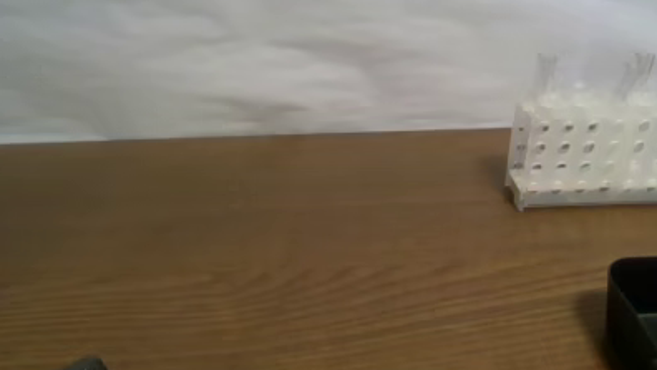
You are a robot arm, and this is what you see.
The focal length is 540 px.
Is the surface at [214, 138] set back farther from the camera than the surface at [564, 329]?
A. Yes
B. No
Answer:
A.
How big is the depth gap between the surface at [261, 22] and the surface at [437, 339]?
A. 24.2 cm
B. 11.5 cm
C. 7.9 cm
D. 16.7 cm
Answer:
A.
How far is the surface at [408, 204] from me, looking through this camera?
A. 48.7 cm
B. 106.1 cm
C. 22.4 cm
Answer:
A.
